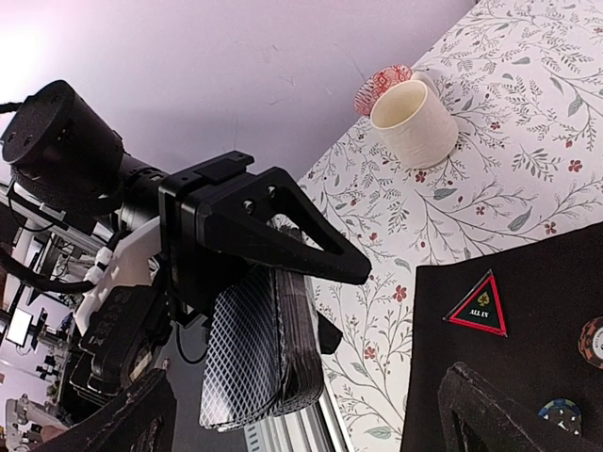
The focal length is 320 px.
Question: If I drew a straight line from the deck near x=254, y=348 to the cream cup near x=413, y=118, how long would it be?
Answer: roughly 0.325 metres

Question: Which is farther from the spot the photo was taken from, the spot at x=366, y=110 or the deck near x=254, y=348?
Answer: the spot at x=366, y=110

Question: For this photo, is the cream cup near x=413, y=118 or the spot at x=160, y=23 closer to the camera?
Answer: the cream cup near x=413, y=118

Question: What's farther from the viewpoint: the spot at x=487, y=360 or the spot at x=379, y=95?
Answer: the spot at x=379, y=95

